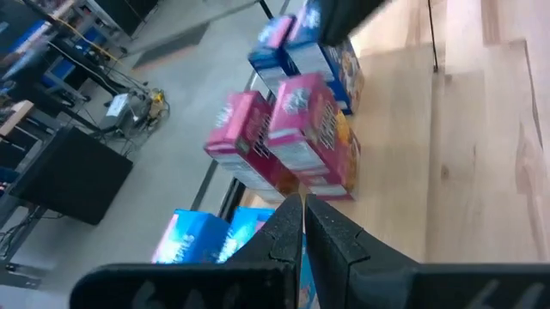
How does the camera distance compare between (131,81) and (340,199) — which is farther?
(131,81)

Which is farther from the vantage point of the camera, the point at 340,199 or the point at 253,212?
the point at 340,199

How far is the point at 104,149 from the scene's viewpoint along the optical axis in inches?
89.93

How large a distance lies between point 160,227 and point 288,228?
6.612 feet

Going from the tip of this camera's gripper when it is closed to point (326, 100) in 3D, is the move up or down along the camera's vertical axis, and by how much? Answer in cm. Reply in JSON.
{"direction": "up", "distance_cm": 7.1}

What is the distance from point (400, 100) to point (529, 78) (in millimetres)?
146

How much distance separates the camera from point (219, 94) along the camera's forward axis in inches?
97.33

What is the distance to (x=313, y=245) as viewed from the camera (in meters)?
0.087

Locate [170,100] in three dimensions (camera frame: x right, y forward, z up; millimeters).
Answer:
(-1119, 2907, 591)

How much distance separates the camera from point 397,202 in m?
0.274

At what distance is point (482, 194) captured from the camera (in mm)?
281

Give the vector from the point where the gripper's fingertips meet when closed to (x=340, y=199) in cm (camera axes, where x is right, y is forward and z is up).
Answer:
(5.8, 18.9, -2.6)

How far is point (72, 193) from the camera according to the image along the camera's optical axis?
6.904 feet

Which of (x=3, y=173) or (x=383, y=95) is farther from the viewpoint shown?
(x=3, y=173)

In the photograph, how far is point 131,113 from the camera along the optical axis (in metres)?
3.061

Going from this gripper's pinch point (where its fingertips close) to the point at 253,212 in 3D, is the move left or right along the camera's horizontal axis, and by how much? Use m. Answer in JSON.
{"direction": "left", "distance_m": 0.027}

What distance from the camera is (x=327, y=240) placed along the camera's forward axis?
2.79 inches

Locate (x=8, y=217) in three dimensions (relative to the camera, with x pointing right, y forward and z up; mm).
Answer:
(-2279, 2335, -512)

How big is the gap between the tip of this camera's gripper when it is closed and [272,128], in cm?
12.8

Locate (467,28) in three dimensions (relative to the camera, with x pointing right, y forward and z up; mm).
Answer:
(280, 406, 190)

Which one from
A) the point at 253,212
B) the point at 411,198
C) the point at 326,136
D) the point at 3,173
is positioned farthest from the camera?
the point at 3,173

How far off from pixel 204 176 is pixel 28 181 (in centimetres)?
120.8

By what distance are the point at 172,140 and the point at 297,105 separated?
240.6 cm

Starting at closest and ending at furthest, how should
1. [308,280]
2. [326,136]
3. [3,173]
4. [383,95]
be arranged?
1. [308,280]
2. [326,136]
3. [383,95]
4. [3,173]

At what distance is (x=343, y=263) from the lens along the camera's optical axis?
6.0 cm

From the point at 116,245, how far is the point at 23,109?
129.7 centimetres

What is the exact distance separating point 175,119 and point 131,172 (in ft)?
2.032
